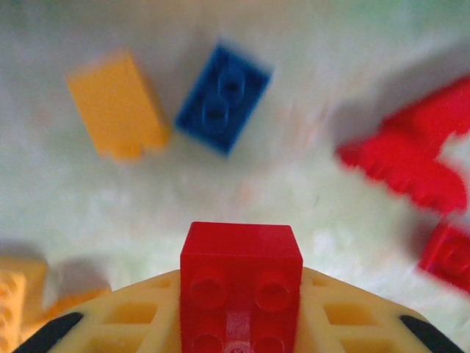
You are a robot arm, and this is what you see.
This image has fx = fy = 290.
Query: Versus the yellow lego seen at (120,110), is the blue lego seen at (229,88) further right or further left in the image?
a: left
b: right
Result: b
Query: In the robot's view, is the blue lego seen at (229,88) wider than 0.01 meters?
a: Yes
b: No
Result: a
